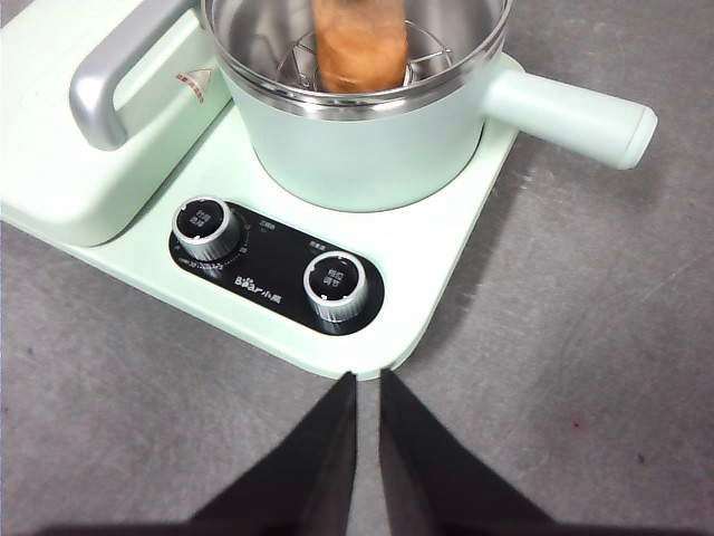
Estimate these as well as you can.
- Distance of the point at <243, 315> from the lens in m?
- Approx. 0.28 meters.
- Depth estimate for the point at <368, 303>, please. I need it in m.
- Approx. 0.27 meters.
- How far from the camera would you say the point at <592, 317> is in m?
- Approx. 0.32 meters.
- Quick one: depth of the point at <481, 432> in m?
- Approx. 0.30 meters.
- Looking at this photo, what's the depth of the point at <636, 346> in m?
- Approx. 0.31 meters.
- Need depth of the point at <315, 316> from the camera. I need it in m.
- Approx. 0.27 meters.
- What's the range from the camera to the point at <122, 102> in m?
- Approx. 0.29 meters.
